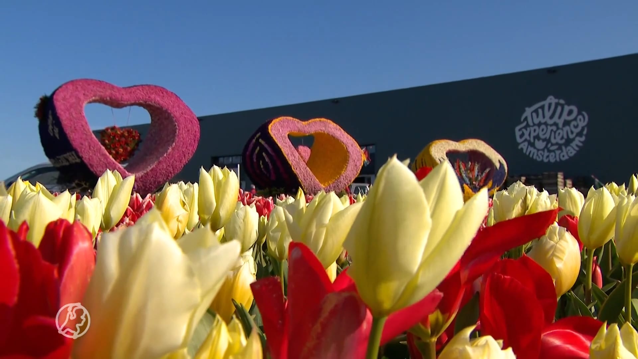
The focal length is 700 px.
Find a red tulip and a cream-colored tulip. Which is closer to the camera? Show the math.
Red tulip: at (485, 261), depth ~ 34.2 cm
Cream-colored tulip: at (151, 289), depth ~ 25.1 cm
Compare the depths: 25.1 < 34.2
Answer: cream-colored tulip
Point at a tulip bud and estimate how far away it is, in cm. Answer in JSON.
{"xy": [410, 235], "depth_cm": 28.2}
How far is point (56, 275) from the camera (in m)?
0.280
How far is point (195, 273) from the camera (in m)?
0.254
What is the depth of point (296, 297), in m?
0.296
